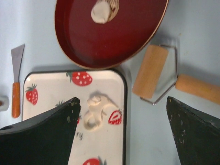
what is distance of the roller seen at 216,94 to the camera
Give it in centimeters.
21.1
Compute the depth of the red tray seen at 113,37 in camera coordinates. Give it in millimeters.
336
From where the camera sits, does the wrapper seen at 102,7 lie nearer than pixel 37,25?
Yes.
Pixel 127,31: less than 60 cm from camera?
Yes.
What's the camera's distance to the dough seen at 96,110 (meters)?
0.337
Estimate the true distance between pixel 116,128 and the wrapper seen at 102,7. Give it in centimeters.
28.2
